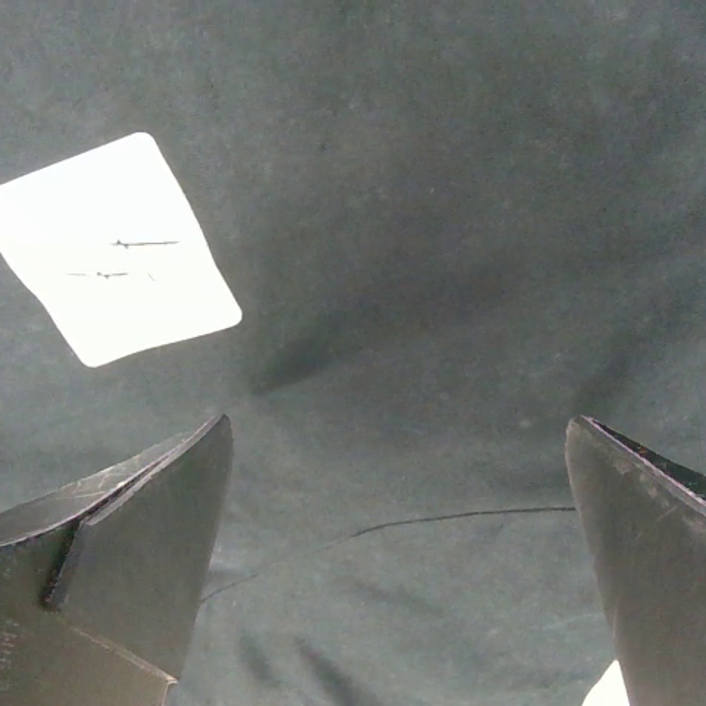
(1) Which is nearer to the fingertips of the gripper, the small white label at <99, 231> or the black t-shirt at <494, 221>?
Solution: the black t-shirt
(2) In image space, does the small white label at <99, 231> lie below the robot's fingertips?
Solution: no
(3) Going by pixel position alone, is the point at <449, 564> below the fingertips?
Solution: yes
